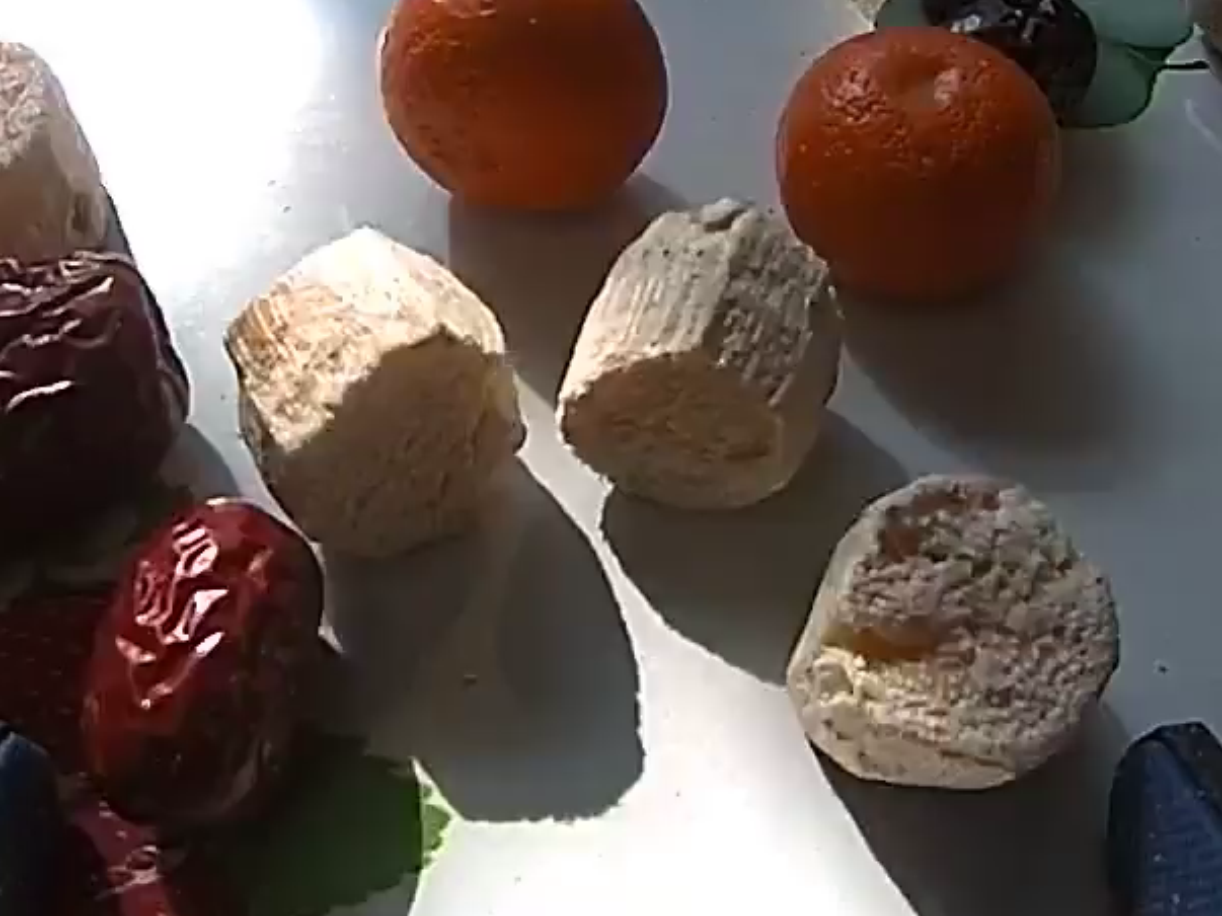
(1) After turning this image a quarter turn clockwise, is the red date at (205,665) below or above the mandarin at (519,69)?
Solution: above
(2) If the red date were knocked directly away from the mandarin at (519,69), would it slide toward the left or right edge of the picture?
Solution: left
